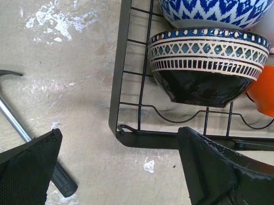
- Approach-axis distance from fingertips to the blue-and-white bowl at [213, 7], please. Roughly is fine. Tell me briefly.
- 75 mm forward.
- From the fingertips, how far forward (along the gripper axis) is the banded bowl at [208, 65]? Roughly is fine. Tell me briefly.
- Something like 38 mm.
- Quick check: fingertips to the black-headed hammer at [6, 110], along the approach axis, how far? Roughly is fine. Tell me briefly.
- Approx. 45 mm.
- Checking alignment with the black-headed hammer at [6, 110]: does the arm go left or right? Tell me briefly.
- Left, as far as I can tell.
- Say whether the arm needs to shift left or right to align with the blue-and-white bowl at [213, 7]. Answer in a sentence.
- For the blue-and-white bowl at [213, 7], it's right.
